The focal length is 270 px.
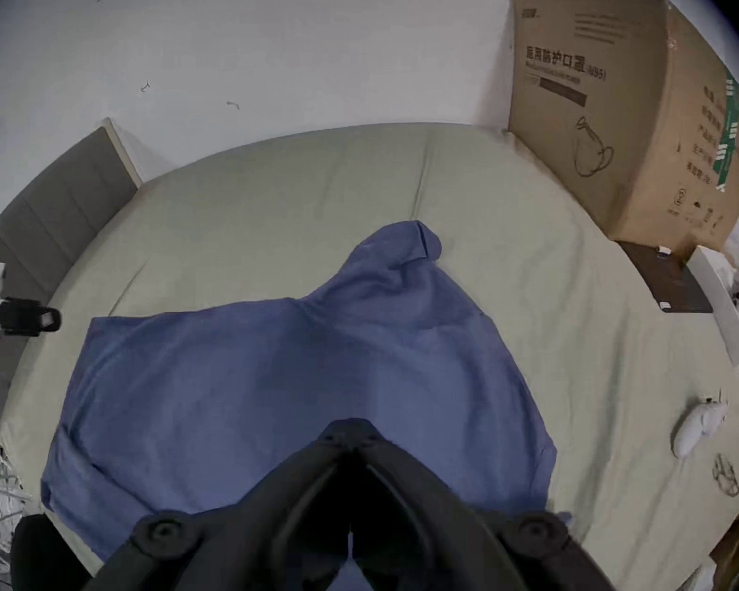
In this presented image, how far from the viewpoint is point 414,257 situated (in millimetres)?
311

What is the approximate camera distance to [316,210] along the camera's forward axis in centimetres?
44.2

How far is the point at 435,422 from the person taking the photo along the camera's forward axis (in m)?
0.227

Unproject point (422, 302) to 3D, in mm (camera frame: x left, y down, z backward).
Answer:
(-54, 6, -273)

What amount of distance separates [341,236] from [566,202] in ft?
1.508

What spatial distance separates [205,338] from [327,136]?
0.692 m

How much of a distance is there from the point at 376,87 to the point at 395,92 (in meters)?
0.060

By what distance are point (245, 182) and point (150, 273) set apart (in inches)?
12.33

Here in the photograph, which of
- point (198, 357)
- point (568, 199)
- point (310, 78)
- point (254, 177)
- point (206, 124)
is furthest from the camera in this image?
point (206, 124)

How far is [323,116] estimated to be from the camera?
0.761m

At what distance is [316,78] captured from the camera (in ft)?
2.152

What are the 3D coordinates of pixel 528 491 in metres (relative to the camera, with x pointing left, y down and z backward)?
(-0.144, 0.165, -0.165)

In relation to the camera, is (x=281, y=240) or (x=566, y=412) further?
(x=281, y=240)

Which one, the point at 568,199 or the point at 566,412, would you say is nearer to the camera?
the point at 566,412

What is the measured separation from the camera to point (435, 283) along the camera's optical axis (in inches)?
11.23

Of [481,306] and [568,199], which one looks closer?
[481,306]

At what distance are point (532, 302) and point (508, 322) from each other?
50 millimetres

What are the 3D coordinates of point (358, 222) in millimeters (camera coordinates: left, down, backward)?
(16, -113, -406)

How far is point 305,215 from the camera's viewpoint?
1.425ft

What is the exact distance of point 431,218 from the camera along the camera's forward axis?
40.1 cm

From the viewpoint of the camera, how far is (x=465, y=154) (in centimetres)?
56.6

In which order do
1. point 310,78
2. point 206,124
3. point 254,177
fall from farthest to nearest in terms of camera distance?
point 206,124, point 310,78, point 254,177

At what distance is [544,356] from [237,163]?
2.835 ft
